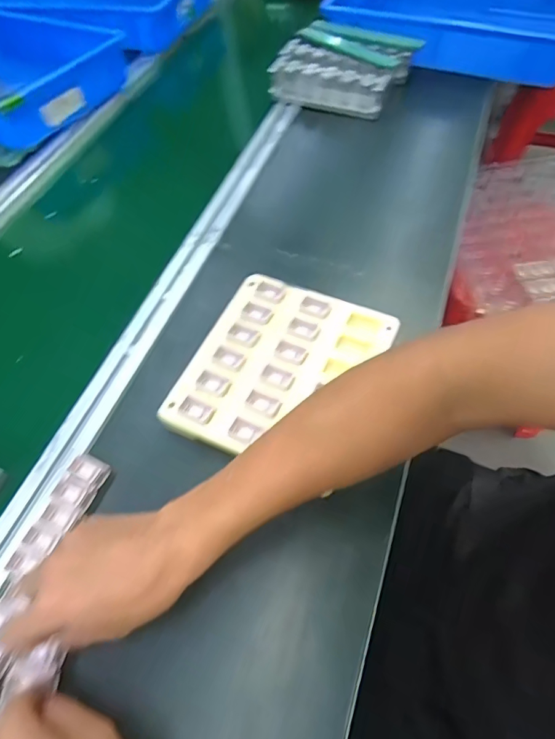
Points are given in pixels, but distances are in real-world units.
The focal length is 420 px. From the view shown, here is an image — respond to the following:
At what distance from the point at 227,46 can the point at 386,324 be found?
978mm

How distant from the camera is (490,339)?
0.248 meters

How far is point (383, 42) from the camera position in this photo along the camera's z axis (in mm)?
713

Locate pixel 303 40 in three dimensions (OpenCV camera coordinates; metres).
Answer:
(0.045, -0.568, 0.730)

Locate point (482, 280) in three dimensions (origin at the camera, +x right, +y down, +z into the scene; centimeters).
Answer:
(38.8, -17.0, 80.2)

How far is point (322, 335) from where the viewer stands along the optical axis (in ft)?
1.444

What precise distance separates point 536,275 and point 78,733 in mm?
896

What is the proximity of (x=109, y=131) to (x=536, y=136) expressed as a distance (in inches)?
59.67

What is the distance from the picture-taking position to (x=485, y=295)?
0.802 meters

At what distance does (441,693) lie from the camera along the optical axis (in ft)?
1.209

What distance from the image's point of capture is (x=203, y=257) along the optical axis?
1.798 ft

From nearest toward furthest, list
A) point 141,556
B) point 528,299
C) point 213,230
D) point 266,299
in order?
point 141,556
point 266,299
point 213,230
point 528,299

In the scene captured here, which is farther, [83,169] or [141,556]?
[83,169]

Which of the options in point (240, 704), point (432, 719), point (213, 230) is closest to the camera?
point (240, 704)

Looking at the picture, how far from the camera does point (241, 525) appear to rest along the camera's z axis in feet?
0.922

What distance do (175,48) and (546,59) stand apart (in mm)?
710

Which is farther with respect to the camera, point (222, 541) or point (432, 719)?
point (432, 719)

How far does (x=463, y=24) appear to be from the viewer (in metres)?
0.677

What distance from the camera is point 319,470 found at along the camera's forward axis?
0.281m

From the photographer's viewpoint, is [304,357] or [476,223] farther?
[476,223]

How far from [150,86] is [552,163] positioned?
87.7 centimetres

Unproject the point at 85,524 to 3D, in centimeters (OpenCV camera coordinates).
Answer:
(-14.2, 11.5, 31.4)

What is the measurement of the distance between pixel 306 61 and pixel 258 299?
51.4 cm
